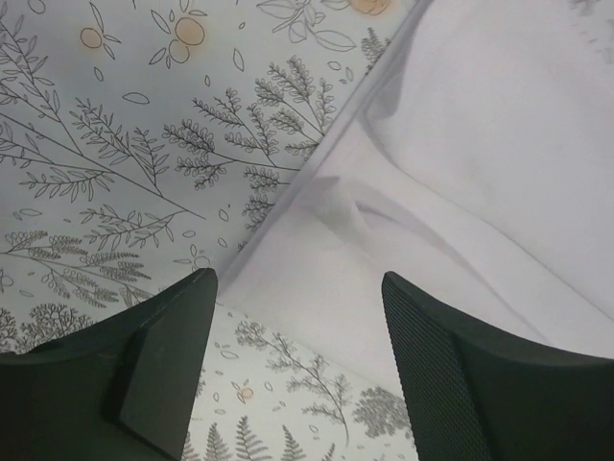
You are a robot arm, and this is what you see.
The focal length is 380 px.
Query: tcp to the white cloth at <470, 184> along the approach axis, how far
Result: 0.083 m.
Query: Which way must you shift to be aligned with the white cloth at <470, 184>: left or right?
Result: Right.
